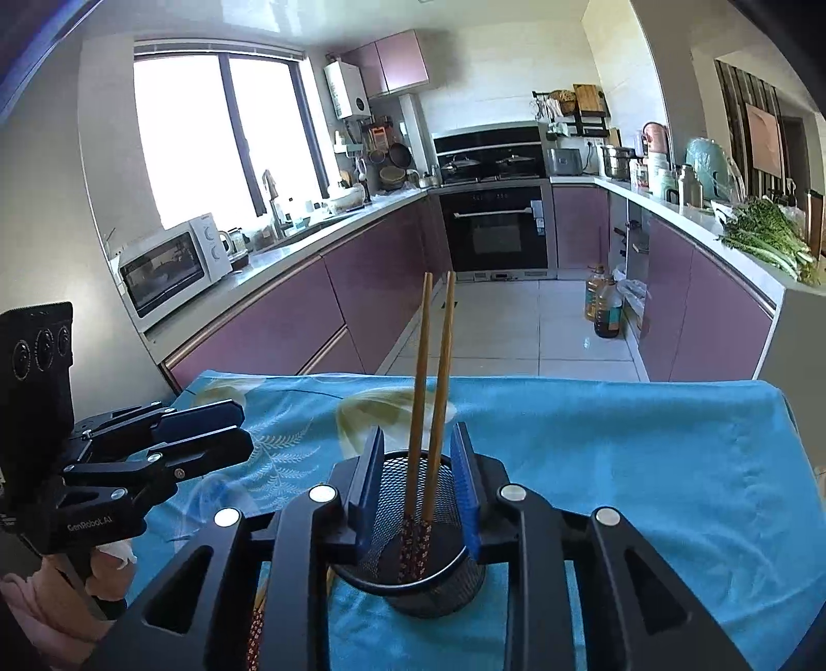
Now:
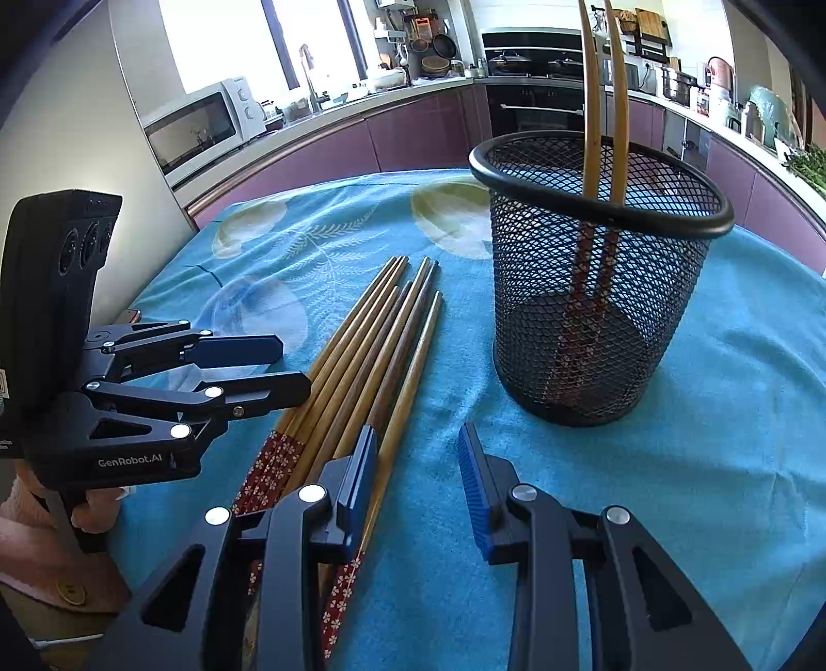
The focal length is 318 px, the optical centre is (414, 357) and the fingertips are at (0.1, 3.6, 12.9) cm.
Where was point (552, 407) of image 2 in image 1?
[407, 607]
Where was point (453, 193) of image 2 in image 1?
[367, 411]
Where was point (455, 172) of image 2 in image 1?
[374, 381]
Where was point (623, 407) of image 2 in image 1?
[462, 600]
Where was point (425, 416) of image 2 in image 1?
[335, 607]
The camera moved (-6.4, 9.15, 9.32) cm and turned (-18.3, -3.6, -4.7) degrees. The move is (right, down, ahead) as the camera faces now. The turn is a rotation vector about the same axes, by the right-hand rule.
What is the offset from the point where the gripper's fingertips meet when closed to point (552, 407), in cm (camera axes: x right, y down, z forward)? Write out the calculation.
Same point in image 1: (407, 607)
Lens distortion: too large to triangulate
Estimated depth ≈ 12.1 cm
Right of the camera ≈ 5.7 cm
Down from the camera ≈ 2.1 cm
Offset = (right, down, depth) - fingertips = (5.7, 2.1, 12.1) - (0.1, 3.6, 12.9) = (5.6, -1.5, -0.8) cm
Between the fingers? no
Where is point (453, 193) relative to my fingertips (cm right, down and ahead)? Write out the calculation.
Same point in image 1: (367, 411)
Lens distortion: too large to triangulate
Estimated depth ≈ 25.9 cm
Right of the camera ≈ 3.5 cm
Down from the camera ≈ -14.8 cm
Offset = (right, down, depth) - fingertips = (3.5, -14.8, 25.9) - (0.1, 3.6, 12.9) = (3.4, -18.4, 13.0) cm
Between the fingers? no
